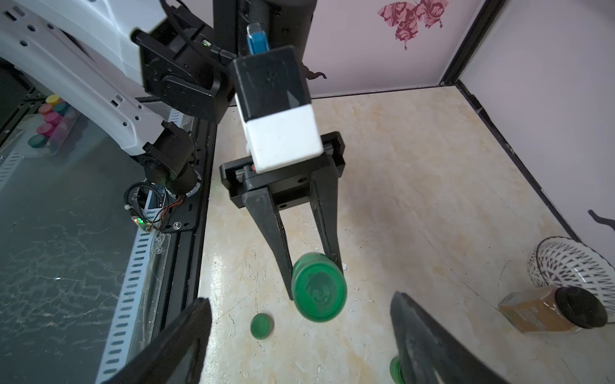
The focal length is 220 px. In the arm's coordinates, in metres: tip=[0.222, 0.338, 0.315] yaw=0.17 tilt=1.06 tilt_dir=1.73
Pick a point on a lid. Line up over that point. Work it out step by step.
Lid: pixel (318, 292)
Where the gripper would land: (299, 316)
Offset right in the image ≈ 0.011 m
Offset up in the image ≈ 0.011 m
Image right, in the arm's axes = (cos(yaw), sin(yaw)) = (cos(0.17), sin(0.17)) = (0.986, 0.169)
Image up, in the arm's axes = (-sin(yaw), cos(yaw)) = (-0.169, 0.986)
Move = offset right × image right + offset up × image up = 0.011 × (0.986, 0.169) + 0.011 × (-0.169, 0.986) = (0.009, 0.013) m
Goal = tip + move = (0.222, 0.338) + (0.009, 0.013) = (0.231, 0.351) m
Distance to move = √(0.009² + 0.013²) = 0.016 m
Lined up to begin with (within 0.02 m)? 0.016 < 0.02, so yes
